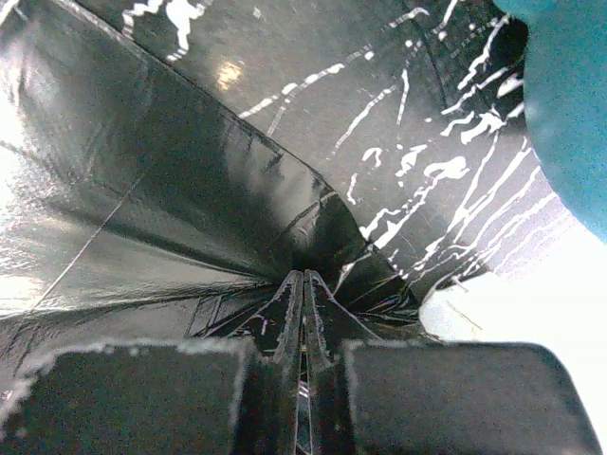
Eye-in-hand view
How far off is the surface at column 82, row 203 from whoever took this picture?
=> 10.2 centimeters
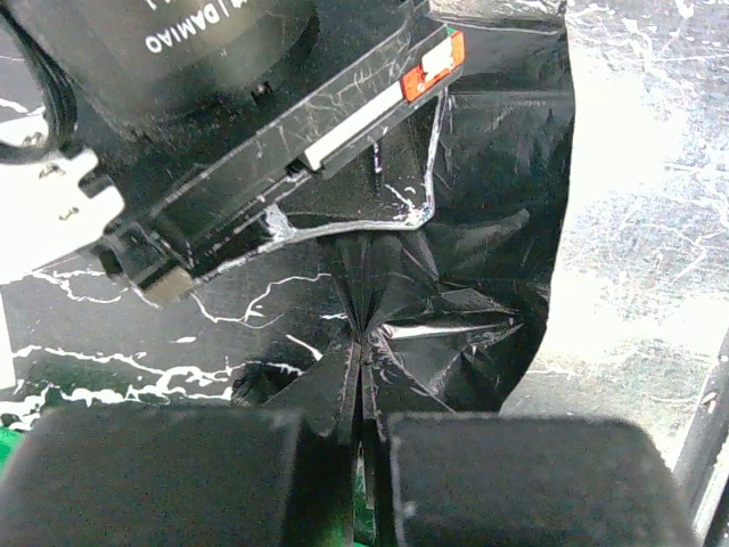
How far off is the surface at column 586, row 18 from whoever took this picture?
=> 20.0 centimeters
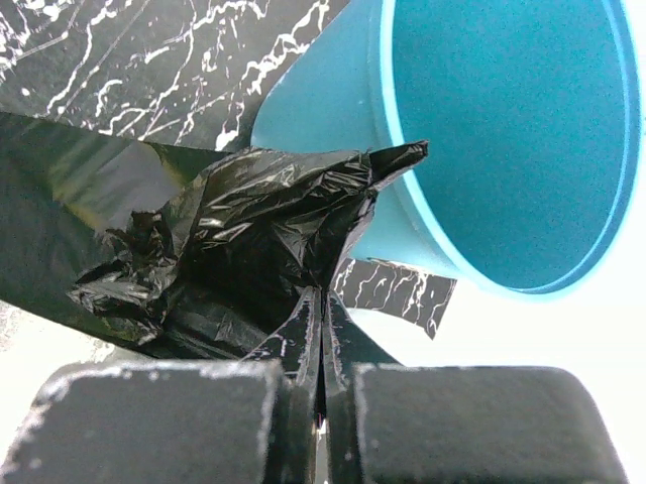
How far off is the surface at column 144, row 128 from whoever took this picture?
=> 37.5 centimeters
